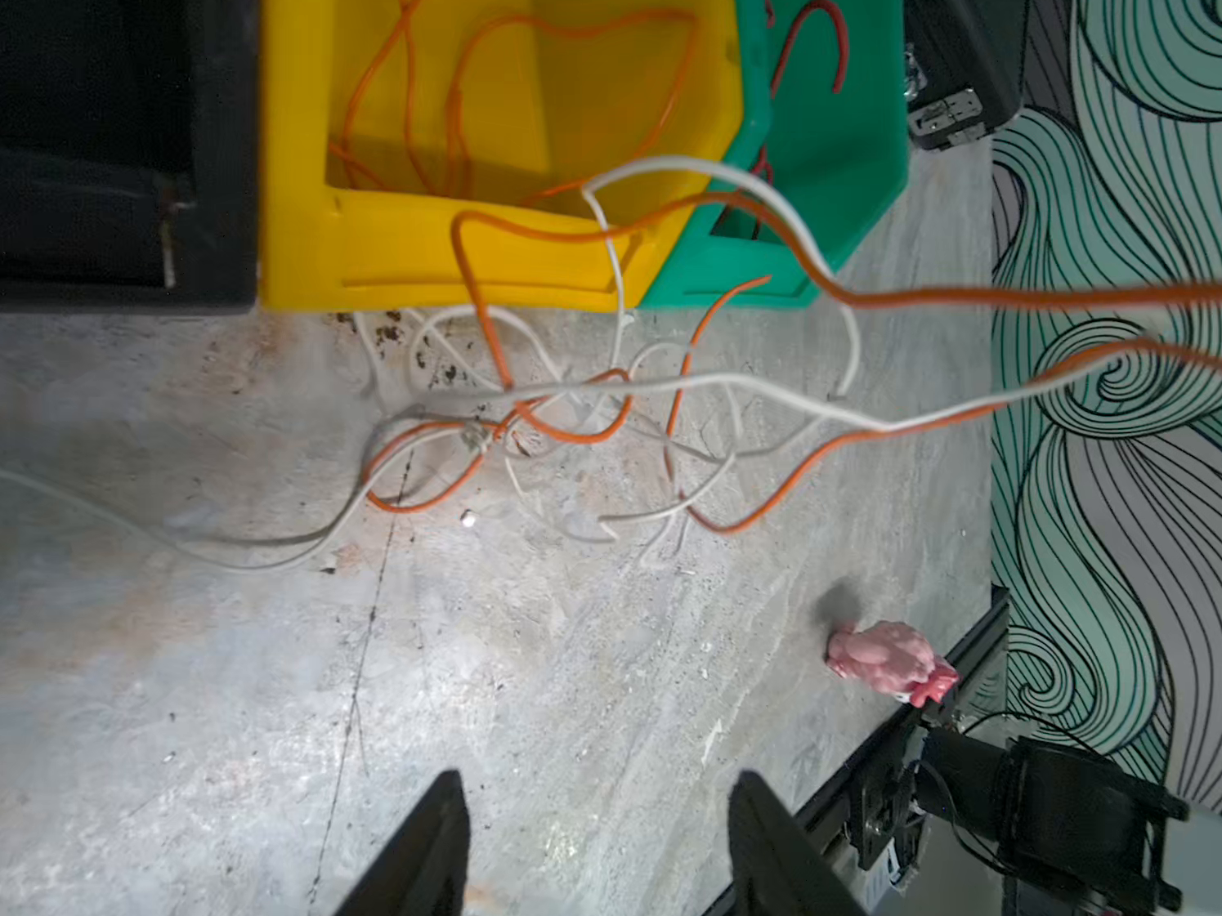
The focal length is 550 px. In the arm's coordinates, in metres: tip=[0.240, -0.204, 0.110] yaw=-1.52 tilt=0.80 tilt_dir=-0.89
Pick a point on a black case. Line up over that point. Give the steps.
Black case: pixel (964, 15)
Spot straight below the gripper: (377, 646)
Error right in the picture: about 0.313 m
Error up in the picture: about 0.294 m
Picture right, in the arm's axes = (cos(yaw), sin(yaw)) = (cos(-1.52), sin(-1.52)) = (0.051, -0.999)
Picture up, in the arm's axes = (-sin(yaw), cos(yaw)) = (0.999, 0.051)
Move = error right * picture right + error up * picture up = 0.313 * (0.051, -0.999) + 0.294 * (0.999, 0.051) = (0.310, -0.298) m
Goal = tip + move = (0.240, -0.204) + (0.310, -0.298) = (0.550, -0.502) m
Distance to move = sqrt(0.310^2 + (-0.298)^2) = 0.430 m
Lined up before moving (within 0.02 m)? 0.430 >= 0.02, so no
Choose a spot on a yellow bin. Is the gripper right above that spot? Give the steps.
Yellow bin: pixel (561, 100)
Spot straight below the gripper: (377, 646)
Error right in the picture: about 0.062 m
Error up in the picture: about 0.175 m
Picture right, in the arm's axes = (cos(yaw), sin(yaw)) = (cos(-1.52), sin(-1.52)) = (0.051, -0.999)
Picture up, in the arm's axes = (-sin(yaw), cos(yaw)) = (0.999, 0.051)
Move = error right * picture right + error up * picture up = 0.062 * (0.051, -0.999) + 0.175 * (0.999, 0.051) = (0.178, -0.053) m
Goal = tip + move = (0.240, -0.204) + (0.178, -0.053) = (0.418, -0.257) m
Distance to move = sqrt(0.178^2 + (-0.053)^2) = 0.186 m
Lined up (within 0.02 m)? 0.186 >= 0.02, so no
